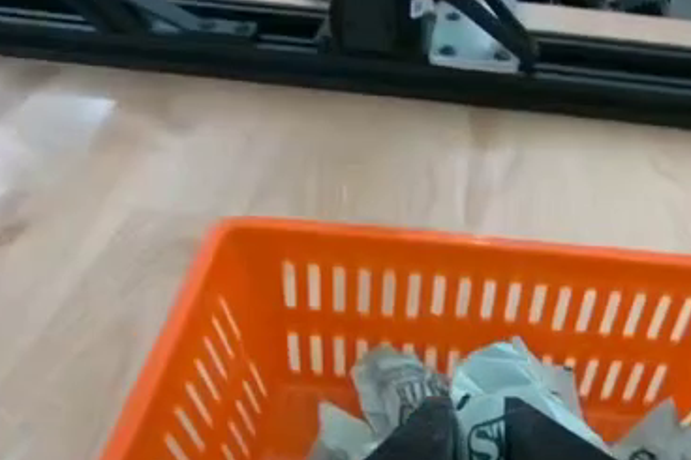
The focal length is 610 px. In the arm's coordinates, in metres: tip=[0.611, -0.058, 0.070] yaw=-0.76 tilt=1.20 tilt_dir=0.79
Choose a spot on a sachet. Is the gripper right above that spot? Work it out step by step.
Sachet: pixel (487, 427)
Going straight down, the gripper lands at: (471, 420)
Offset right in the picture ~ 0.001 m
Offset up in the picture ~ -0.007 m
Picture right, in the arm's axes = (cos(yaw), sin(yaw)) = (cos(-0.76), sin(-0.76)) = (0.725, -0.689)
Picture up, in the arm's axes = (-sin(yaw), cos(yaw)) = (0.689, 0.725)
Move = offset right * picture right + offset up * picture up = 0.001 * (0.725, -0.689) + (-0.007) * (0.689, 0.725) = (-0.004, -0.006) m
Goal = tip + move = (0.611, -0.058) + (-0.004, -0.006) = (0.607, -0.064) m
Distance to move = sqrt((-0.004)**2 + (-0.006)**2) = 0.007 m
Lined up (within 0.02 m)? 0.007 < 0.02, so yes
